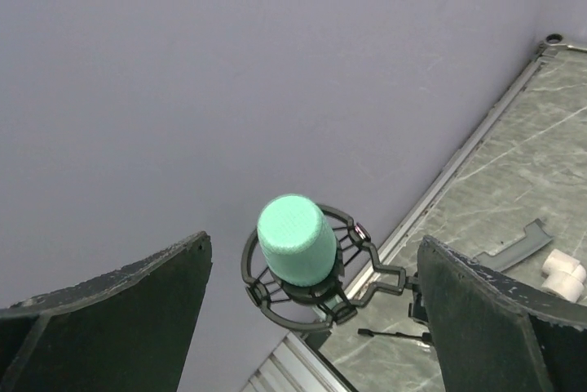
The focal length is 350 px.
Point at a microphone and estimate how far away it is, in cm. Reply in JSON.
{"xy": [309, 238], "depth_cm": 18.4}
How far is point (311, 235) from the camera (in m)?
0.18
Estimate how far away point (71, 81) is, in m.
0.21
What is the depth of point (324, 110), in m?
0.36
